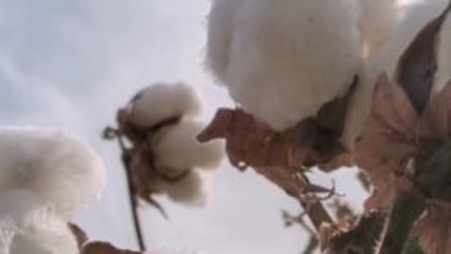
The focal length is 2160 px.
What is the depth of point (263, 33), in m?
0.618
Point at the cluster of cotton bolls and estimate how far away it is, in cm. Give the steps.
Location: (169, 141)
Edges: (150, 86), (194, 205)
Apparent size = √((194 − 150)² + (205 − 86)²) = 127 px
Actual size ≈ 6.2 cm
Depth = focal length × actual size ÷ apparent size = 2160 × 6.2 ÷ 127 = 105.4 cm
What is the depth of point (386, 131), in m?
0.599
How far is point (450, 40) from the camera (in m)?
0.589
